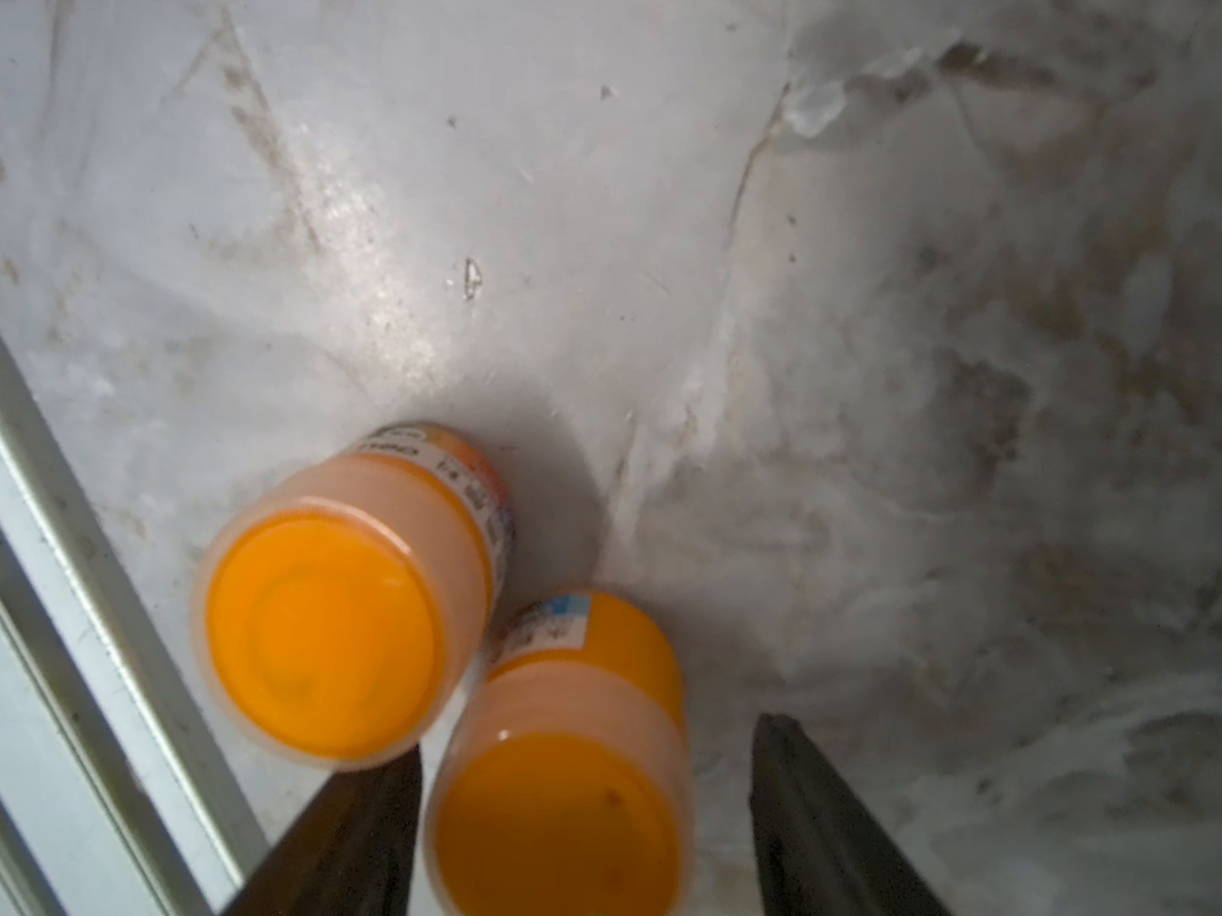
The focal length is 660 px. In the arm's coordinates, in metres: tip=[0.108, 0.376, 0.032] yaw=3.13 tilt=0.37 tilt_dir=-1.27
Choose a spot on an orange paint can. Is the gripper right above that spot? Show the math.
Orange paint can: pixel (559, 828)
Going straight down, the gripper lands at: (590, 750)
Error right in the image ≈ -0.002 m
Error up in the image ≈ 0.003 m
Image right, in the arm's axes = (cos(yaw), sin(yaw)) = (cos(3.13), sin(3.13)) = (-1.000, 0.012)
Image up, in the arm's axes = (-sin(yaw), cos(yaw)) = (-0.012, -1.000)
Move = error right × image right + error up × image up = -0.002 × (-1.000, 0.012) + 0.003 × (-0.012, -1.000) = (0.002, -0.003) m
New position = tip + move = (0.108, 0.376) + (0.002, -0.003) = (0.110, 0.373) m
Distance to move = √(0.002² + (-0.003)²) = 0.004 m
Lined up (within 0.02 m)? 0.004 < 0.02, so yes
